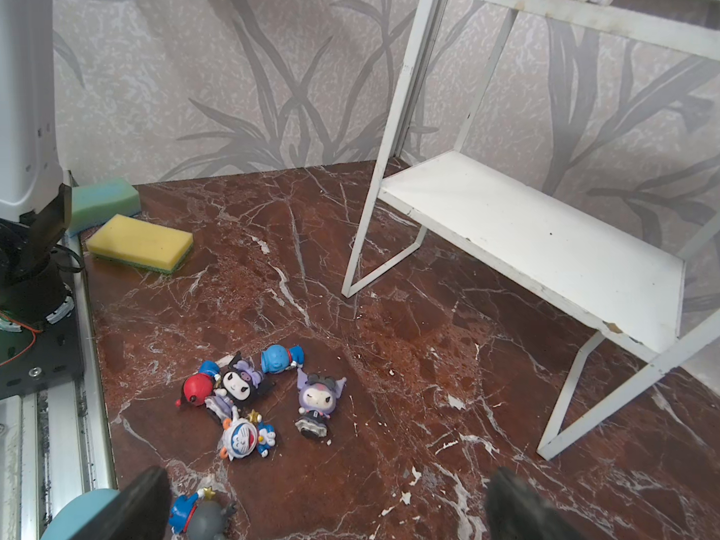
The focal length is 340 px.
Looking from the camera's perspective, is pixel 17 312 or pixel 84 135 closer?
pixel 17 312

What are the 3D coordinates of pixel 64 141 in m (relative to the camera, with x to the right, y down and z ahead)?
(-0.494, -0.200, 0.529)

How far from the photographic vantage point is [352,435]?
345mm

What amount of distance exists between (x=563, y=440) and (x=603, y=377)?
0.190 m

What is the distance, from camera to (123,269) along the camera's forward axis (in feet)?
1.394

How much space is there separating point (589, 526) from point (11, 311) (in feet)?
1.949

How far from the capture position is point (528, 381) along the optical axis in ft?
1.505

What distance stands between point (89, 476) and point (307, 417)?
7.54 inches

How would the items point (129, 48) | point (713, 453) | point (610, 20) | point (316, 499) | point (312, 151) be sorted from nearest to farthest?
point (610, 20) → point (316, 499) → point (713, 453) → point (129, 48) → point (312, 151)

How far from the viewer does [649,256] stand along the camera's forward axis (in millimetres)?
410

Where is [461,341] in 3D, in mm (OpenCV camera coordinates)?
(135, 93, 482)

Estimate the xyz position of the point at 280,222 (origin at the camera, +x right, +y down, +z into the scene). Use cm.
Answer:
(-14.1, -7.6, 58.5)

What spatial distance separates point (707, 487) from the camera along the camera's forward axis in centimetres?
40.9

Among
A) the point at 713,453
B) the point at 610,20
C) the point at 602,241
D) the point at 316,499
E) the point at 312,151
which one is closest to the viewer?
the point at 610,20

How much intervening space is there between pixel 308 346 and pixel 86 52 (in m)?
0.534

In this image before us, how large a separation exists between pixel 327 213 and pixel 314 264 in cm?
14.7

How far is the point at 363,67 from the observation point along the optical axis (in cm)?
78.2

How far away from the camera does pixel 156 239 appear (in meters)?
0.448

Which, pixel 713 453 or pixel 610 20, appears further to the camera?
pixel 713 453

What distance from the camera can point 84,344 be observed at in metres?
0.337

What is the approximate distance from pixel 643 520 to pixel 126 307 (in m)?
0.594

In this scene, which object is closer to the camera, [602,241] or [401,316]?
[602,241]

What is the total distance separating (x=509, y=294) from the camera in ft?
1.925
